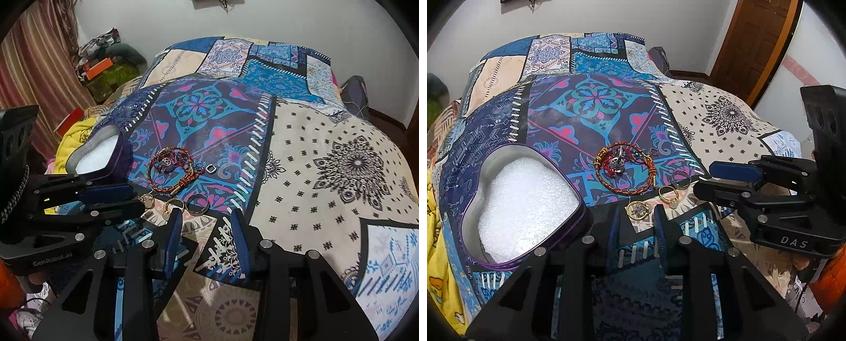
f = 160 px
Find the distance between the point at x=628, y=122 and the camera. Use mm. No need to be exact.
around 192 mm
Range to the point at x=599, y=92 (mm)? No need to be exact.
around 200 mm
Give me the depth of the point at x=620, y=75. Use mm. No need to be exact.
around 442 mm
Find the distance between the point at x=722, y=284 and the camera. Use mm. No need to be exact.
around 53 mm
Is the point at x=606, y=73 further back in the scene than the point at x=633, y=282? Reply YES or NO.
YES
